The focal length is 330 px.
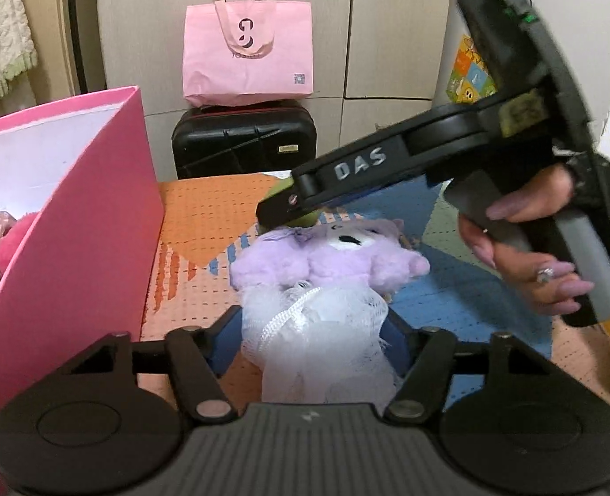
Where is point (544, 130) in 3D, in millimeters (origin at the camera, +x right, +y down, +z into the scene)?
(95, -45, 98)

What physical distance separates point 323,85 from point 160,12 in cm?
51.8

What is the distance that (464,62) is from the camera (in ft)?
2.247

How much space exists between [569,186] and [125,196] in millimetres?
218

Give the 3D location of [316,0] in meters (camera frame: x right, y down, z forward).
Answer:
(0.030, -0.658, 0.699)

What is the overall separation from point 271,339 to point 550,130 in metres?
0.144

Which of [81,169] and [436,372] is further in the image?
[81,169]

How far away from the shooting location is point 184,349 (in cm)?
8.9

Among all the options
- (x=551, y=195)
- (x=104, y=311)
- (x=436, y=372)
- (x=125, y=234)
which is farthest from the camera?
(x=125, y=234)

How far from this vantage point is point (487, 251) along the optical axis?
0.494 feet

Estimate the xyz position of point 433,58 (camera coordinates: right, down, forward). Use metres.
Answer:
(0.424, -0.618, 0.893)

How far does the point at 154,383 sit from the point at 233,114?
70.2 cm

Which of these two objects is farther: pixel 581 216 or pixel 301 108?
pixel 301 108

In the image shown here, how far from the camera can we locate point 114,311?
0.458ft

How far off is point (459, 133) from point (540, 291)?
8.6 cm

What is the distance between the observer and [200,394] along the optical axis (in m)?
0.065

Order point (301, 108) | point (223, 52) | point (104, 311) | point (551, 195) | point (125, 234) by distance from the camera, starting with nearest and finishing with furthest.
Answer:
point (551, 195), point (104, 311), point (125, 234), point (223, 52), point (301, 108)

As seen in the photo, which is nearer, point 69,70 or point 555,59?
point 555,59

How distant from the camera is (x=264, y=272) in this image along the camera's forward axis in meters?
0.165

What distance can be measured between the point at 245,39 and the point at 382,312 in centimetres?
74.8

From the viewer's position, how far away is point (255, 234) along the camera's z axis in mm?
242

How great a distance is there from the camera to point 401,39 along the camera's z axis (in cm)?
82.9

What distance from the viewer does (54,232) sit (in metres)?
0.090
